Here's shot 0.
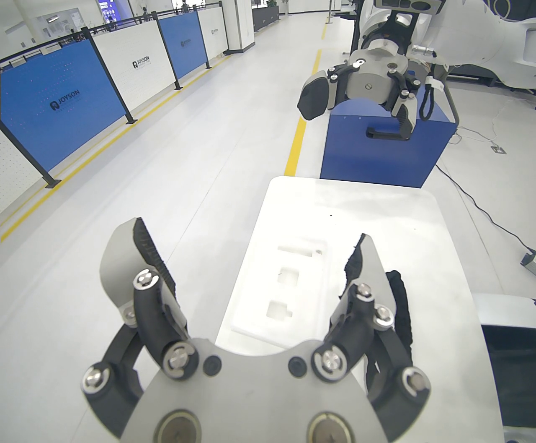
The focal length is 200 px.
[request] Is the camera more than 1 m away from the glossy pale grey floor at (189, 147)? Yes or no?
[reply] yes
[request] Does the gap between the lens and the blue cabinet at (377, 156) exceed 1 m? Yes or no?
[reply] no
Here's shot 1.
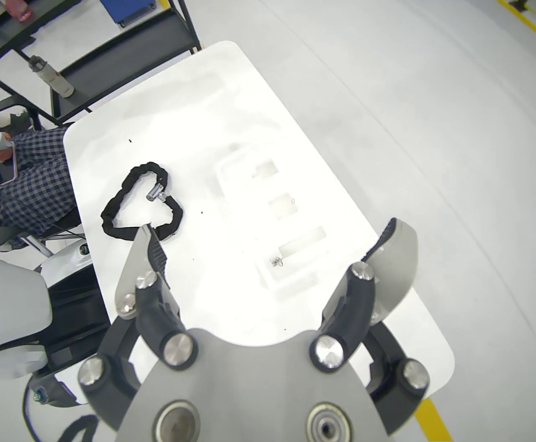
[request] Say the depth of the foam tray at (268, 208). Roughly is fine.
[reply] 0.4 m
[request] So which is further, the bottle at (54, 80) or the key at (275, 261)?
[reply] the bottle
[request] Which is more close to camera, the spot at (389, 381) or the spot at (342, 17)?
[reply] the spot at (389, 381)
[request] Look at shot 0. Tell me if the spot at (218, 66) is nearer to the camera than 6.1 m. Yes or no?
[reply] yes
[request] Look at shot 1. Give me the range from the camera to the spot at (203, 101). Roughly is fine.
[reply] 0.5 m
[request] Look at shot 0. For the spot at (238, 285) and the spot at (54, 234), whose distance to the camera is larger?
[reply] the spot at (54, 234)
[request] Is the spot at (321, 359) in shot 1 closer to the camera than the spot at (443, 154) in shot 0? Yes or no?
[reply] yes
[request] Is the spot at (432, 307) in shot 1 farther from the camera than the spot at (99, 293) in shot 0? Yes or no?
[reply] no
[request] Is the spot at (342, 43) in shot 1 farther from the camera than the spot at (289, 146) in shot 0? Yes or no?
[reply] no
